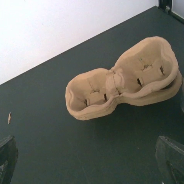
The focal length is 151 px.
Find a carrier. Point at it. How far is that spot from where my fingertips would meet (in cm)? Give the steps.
Where the fingertips would meet: pixel (86, 144), depth ≈ 9.6 cm
Carrier: pixel (122, 86), depth ≈ 27.3 cm
Forward = object depth - fingertip depth = 27.3 - 9.6 = 17.7 cm
Right of the fingertips ≈ 7.0 cm
Down from the fingertips ≈ -4.4 cm
Total distance = √(forward² + right² + down²) = √(17.7² + 7.0² + (-4.4)²) = 19.5 cm
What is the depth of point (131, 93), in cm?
25.6
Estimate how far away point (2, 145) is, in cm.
8.1
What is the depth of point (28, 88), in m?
0.501
